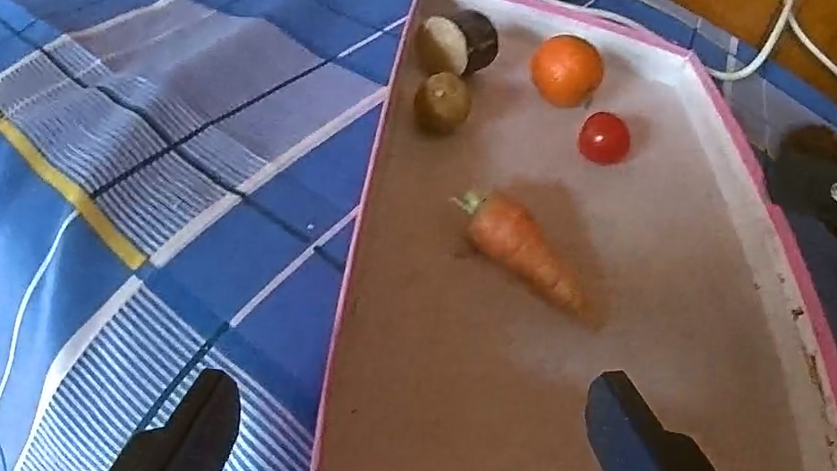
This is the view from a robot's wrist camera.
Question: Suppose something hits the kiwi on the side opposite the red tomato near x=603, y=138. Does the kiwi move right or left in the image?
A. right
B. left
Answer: A

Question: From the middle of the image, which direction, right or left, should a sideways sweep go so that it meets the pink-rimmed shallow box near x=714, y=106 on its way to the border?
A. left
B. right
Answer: B

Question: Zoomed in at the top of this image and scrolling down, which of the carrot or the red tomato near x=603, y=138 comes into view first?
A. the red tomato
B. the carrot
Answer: A

